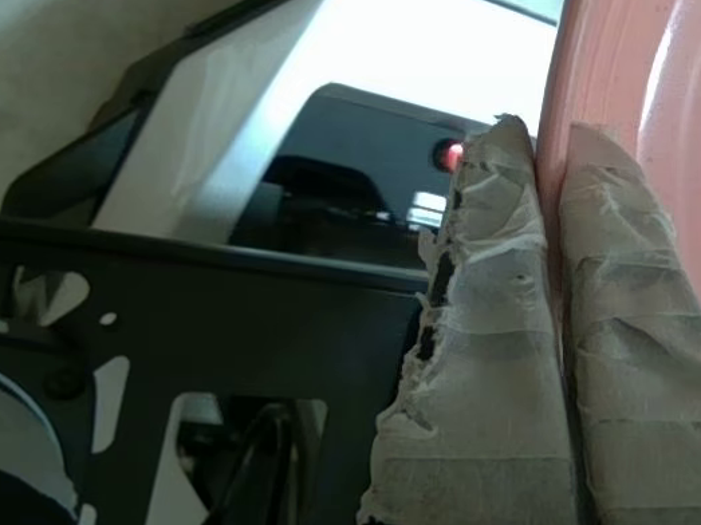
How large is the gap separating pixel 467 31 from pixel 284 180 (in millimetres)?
171

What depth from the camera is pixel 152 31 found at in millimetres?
788

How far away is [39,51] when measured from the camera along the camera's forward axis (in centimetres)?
76.2

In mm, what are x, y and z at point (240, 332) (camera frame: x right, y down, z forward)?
(-33, 22, 283)

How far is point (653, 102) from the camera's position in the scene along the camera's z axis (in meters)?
0.148

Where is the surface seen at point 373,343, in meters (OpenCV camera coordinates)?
(0.009, 0.027, 0.301)

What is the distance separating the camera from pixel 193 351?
280 mm

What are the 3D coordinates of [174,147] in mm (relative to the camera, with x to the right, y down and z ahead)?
(-112, -76, 591)

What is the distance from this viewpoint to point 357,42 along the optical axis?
60.1 cm

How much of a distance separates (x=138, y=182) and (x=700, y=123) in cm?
48.3

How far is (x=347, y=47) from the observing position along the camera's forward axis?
0.600 m

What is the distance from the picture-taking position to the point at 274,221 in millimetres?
653

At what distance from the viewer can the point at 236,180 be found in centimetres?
60.5

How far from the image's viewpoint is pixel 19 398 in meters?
0.255
